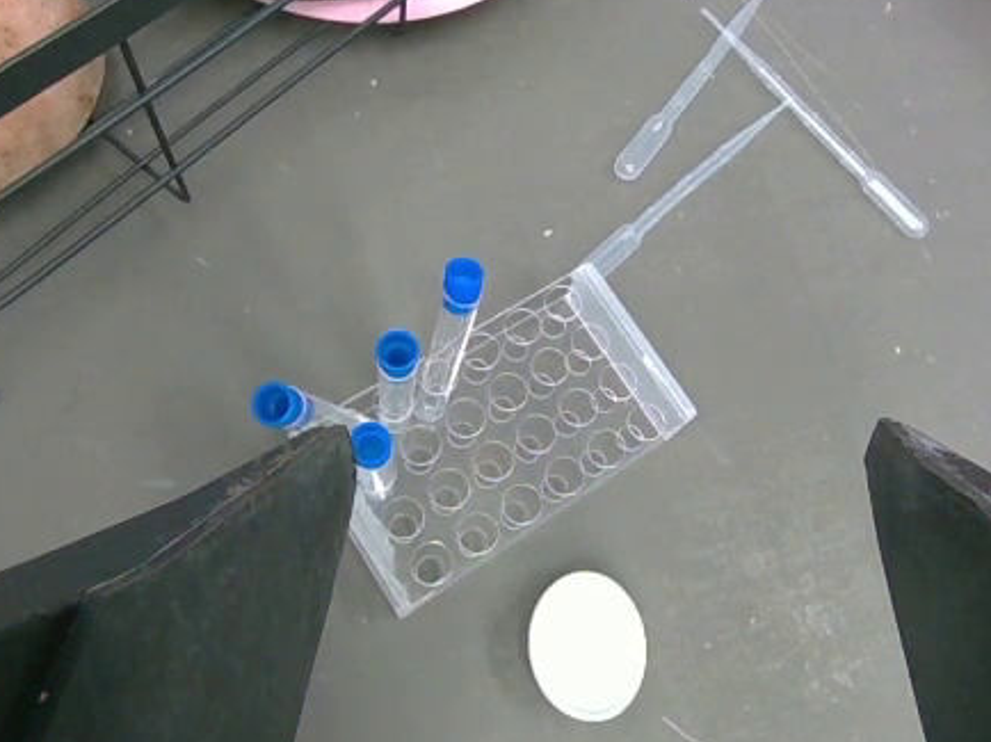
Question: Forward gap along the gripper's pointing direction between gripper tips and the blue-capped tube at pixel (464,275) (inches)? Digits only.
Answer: 4.9

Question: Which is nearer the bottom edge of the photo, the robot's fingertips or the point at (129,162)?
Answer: the robot's fingertips

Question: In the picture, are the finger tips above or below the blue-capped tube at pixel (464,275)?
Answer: below

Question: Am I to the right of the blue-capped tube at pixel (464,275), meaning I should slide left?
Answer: yes

